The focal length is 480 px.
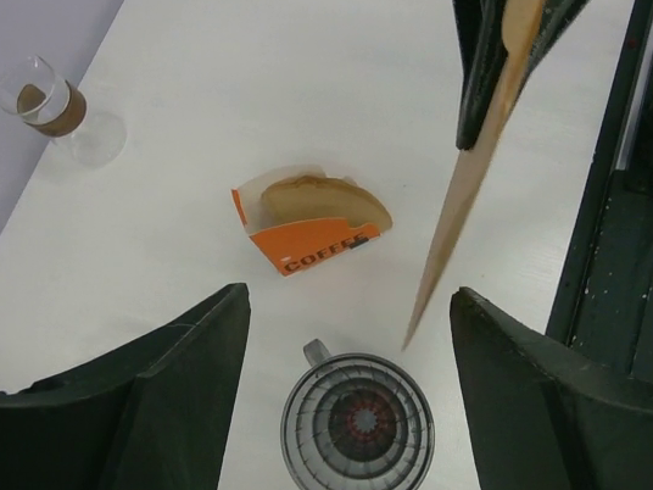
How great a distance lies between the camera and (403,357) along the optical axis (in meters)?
0.530

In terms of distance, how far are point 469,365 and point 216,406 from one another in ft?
0.214

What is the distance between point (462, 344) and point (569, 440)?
0.065 metres

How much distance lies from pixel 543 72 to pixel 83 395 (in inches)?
25.63

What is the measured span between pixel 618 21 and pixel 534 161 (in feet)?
0.741

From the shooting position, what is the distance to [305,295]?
1.865 feet

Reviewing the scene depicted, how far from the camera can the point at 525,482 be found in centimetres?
8.5

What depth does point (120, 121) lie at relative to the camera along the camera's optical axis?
67.9 cm

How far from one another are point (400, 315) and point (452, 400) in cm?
10.7

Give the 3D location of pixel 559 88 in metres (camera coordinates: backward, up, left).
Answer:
(-0.579, 0.196, -0.292)

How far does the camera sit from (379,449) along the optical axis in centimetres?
36.2

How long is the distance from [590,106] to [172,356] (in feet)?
2.041

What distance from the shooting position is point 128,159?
0.660 metres

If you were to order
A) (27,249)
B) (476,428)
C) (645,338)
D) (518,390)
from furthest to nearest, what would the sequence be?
1. (27,249)
2. (645,338)
3. (476,428)
4. (518,390)

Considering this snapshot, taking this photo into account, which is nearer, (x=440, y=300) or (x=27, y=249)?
(x=440, y=300)

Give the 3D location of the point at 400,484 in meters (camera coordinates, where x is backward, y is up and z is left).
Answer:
(-0.319, -0.161, -0.050)

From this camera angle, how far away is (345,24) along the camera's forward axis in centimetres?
65.5

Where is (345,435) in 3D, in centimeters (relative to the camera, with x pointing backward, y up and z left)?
(-37.5, -15.0, -1.5)

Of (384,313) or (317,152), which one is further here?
(317,152)

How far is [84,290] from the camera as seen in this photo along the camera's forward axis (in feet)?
2.038

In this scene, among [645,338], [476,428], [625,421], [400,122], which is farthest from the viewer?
[400,122]

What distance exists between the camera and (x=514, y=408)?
0.295 feet

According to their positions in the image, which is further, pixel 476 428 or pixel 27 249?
pixel 27 249
